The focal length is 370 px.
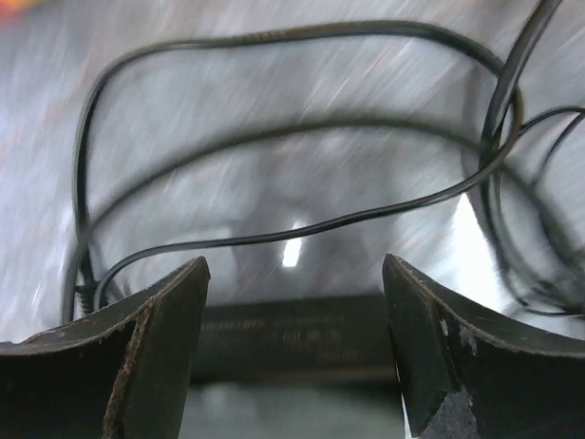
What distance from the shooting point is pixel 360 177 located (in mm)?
155

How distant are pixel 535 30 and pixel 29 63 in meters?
0.212

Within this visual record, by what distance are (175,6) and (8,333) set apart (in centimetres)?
19.6

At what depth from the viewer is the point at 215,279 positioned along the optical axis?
0.178 metres

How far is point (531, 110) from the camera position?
138 millimetres

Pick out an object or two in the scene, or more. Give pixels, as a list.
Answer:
- dark block [294, 337]

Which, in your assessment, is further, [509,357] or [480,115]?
[480,115]

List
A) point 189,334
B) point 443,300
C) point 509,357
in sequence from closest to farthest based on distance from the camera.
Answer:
1. point 509,357
2. point 443,300
3. point 189,334

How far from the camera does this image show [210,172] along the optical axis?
167mm

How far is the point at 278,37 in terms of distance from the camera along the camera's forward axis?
0.488 ft

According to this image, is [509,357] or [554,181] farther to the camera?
[554,181]

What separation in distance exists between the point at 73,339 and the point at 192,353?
6.1cm

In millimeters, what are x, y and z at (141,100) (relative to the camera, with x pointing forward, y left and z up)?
(165, 67, 53)

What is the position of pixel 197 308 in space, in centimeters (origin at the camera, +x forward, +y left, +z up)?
(13.3, 3.4, -3.2)

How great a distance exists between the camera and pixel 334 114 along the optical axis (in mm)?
151

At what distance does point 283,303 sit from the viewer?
0.552ft

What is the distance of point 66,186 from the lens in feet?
0.596

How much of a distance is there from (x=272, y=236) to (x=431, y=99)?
0.086m
